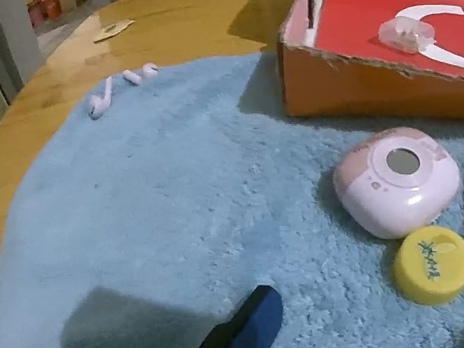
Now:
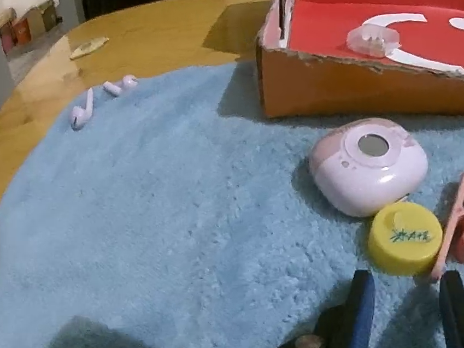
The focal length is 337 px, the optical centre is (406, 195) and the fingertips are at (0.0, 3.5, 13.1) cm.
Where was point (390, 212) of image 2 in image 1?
[420, 239]
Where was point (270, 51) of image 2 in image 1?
[292, 49]
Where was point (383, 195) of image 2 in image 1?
[413, 218]
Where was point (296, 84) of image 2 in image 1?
[320, 84]
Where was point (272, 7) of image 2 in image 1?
out of view
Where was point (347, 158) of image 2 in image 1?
[377, 178]
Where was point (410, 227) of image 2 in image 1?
[440, 255]
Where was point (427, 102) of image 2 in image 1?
[460, 107]
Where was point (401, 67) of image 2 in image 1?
[434, 72]
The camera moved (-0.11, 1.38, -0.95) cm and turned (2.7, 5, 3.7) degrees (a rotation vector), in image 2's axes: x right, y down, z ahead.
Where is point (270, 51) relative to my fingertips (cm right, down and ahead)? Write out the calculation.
Match in image 1: (292, 49)
Lens distortion: too large to triangulate
Depth by eye ≈ 14.1 cm
Right of the camera ≈ -6.5 cm
Down from the camera ≈ -6.9 cm
From the fingertips = (right, down, depth) − fingertips = (-6.5, -6.9, 14.1) − (0.0, 3.5, 13.1) = (-6.5, -10.4, 1.0) cm
If I closed now, would that point be between the fingertips? no
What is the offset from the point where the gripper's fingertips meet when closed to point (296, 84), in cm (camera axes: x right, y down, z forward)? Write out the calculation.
Match in image 1: (320, 84)
Lens distortion: too large to triangulate
Depth by eye ≈ 15.7 cm
Right of the camera ≈ -5.6 cm
Down from the camera ≈ -5.6 cm
From the fingertips = (right, down, depth) − fingertips = (-5.6, -5.6, 15.7) − (0.0, 3.5, 13.1) = (-5.6, -9.1, 2.6) cm
If I closed now, would that point be between the fingertips? no
